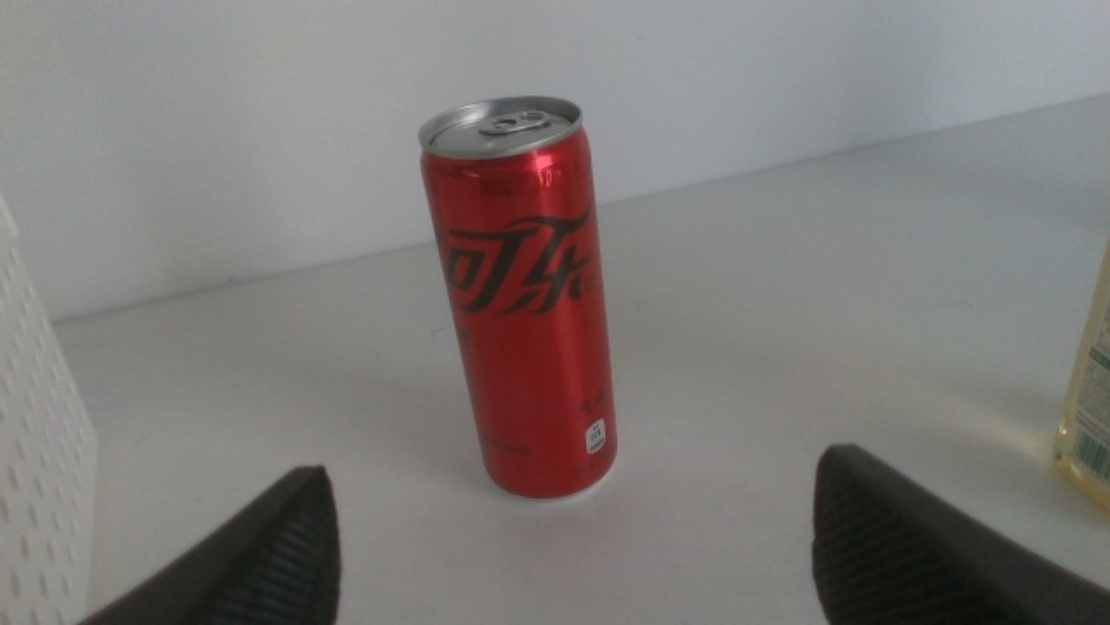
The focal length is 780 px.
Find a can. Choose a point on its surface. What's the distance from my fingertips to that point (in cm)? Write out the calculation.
Where the fingertips would meet: at (588, 504), depth ≈ 11.9 cm
Can: at (529, 313), depth ≈ 25.8 cm
Ahead = object depth − fingertip depth = 25.8 − 11.9 = 13.9 cm
Right of the fingertips ≈ -1.5 cm
Down from the fingertips ≈ -2.9 cm
Total distance = √(ahead² + right² + down²) = √(13.9² + (-1.5)² + (-2.9)²) = 14.3 cm
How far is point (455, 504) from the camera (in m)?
0.318
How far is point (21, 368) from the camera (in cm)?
27.3
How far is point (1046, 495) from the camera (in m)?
0.290
